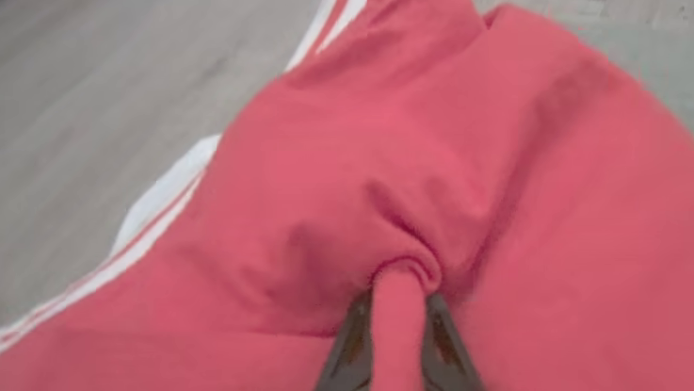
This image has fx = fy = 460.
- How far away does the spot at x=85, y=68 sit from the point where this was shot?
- 39.9 inches
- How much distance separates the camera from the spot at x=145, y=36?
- 42.0 inches
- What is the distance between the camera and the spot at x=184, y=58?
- 38.9 inches
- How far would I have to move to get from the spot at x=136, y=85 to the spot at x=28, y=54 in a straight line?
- 13.0 inches
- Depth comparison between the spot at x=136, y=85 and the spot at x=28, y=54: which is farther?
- the spot at x=28, y=54
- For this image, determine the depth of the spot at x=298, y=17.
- 40.6 inches
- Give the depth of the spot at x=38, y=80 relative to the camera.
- 39.9 inches
